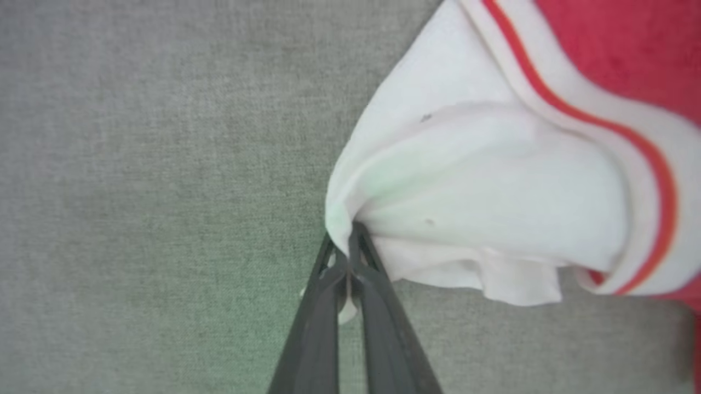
From the look of it, the point at <277, 221> is 11.5 cm from the camera.
The point at <76, 185> is at a depth of 11.7 cm.
The vector from the point at <139, 376> to the point at <241, 340> has a length of 5.8 cm.
